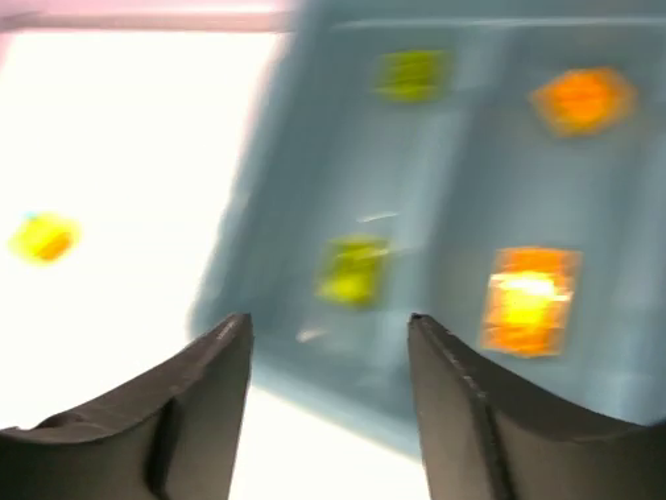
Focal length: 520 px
### Compute the depth of the spot at (149, 494) in camera coordinates.
1. 71 millimetres 2. 105 millimetres 3. 154 millimetres
1

### Is the spot at (330, 374) less than 790 millimetres out from the lens?
1. No 2. Yes
2

### the camera and the spot at (29, 38) more than 1200 millimetres apart?
1. No 2. Yes
1

### What's the range from the camera to the spot at (265, 260)?
1. 228 millimetres 2. 370 millimetres
2

### For this photo, is the spot at (21, 202) or the spot at (447, 296) closer to the camera?
1. the spot at (447, 296) 2. the spot at (21, 202)
1

